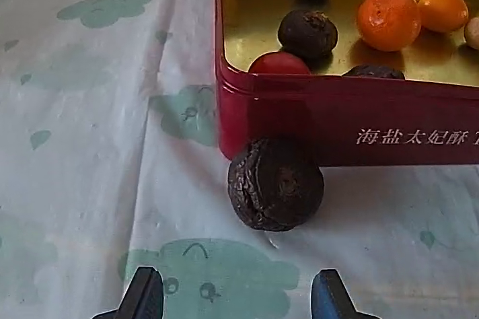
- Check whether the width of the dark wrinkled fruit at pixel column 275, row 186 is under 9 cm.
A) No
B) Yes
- B)
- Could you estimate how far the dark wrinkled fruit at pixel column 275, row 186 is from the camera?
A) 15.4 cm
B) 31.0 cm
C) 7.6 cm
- A)
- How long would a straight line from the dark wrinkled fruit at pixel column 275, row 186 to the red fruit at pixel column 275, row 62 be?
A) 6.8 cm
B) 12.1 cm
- A)
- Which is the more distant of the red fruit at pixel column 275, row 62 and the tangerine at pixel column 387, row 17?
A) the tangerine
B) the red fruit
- A)
